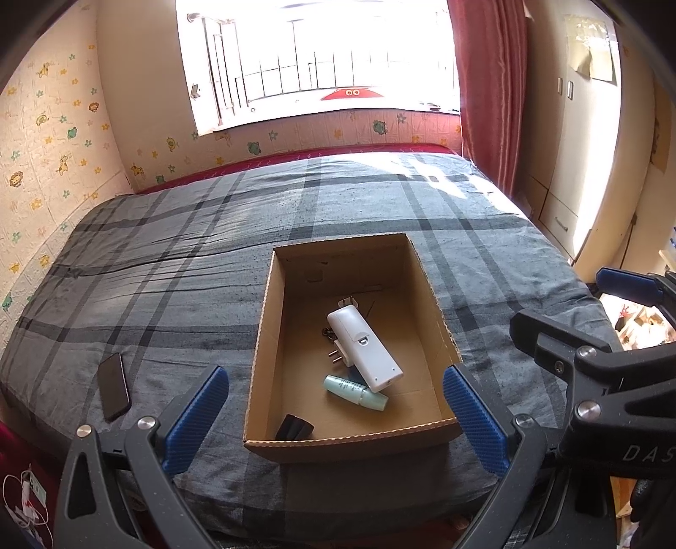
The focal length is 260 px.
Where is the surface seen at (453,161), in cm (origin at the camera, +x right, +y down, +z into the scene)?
(48.3, -53.1, 87.5)

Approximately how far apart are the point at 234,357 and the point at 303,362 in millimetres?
117

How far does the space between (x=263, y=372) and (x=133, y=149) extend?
1.796 m

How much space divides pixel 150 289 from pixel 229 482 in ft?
1.659

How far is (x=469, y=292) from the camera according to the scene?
435mm

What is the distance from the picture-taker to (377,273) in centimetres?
44.2

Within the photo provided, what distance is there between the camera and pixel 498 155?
1015 mm

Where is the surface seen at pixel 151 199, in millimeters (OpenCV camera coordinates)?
(-850, -434, 947)

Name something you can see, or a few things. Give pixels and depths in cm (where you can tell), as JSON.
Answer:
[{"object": "black phone", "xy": [113, 386]}, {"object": "open cardboard box", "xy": [426, 291], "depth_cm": 32.6}, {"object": "mint tube", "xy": [355, 392], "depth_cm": 30.9}, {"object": "white plug adapter", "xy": [363, 349], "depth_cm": 33.0}]

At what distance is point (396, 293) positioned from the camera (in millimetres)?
450

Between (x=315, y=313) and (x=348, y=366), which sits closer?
(x=348, y=366)

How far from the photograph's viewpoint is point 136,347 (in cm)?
41.0

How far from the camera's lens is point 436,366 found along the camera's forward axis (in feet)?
1.020

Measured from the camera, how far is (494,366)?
1.074ft

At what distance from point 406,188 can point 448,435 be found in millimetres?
717

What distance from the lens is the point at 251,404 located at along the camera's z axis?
0.226 m

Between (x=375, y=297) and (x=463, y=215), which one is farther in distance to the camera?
(x=463, y=215)
